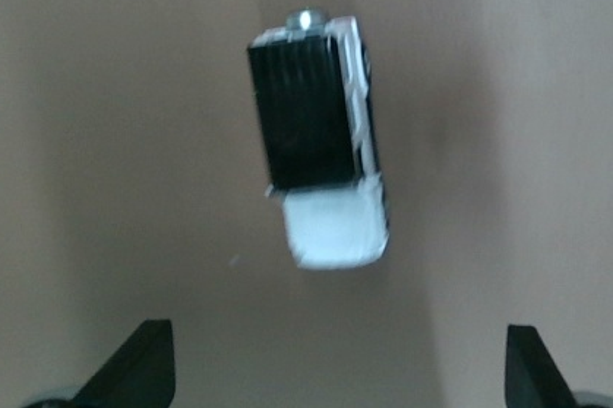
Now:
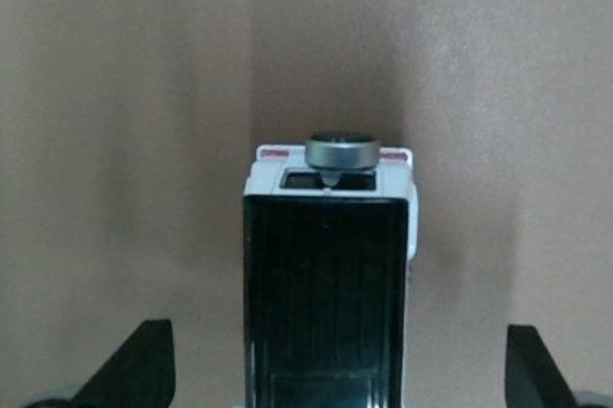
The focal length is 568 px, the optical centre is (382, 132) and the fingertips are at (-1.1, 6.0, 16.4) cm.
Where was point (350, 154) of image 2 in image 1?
[309, 17]
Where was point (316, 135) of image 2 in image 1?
[293, 12]
